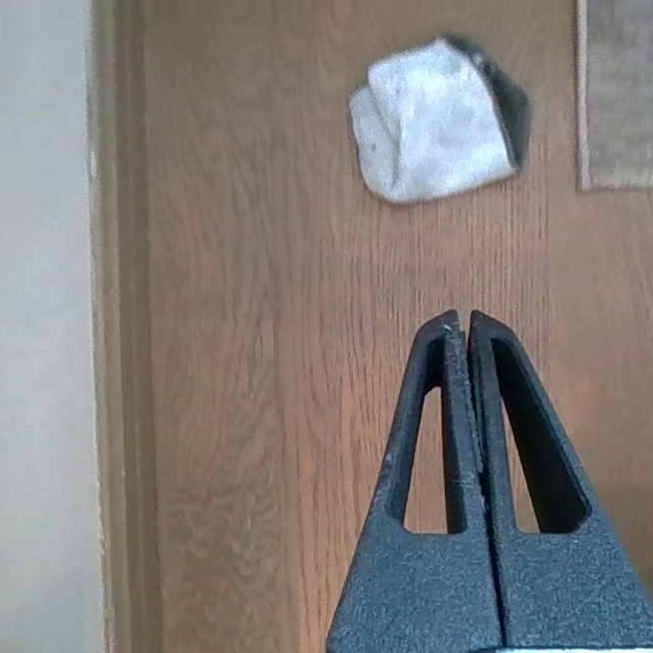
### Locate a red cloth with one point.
The camera can't see the red cloth from here.

### Where in the image can you see any cloth?
column 432, row 126

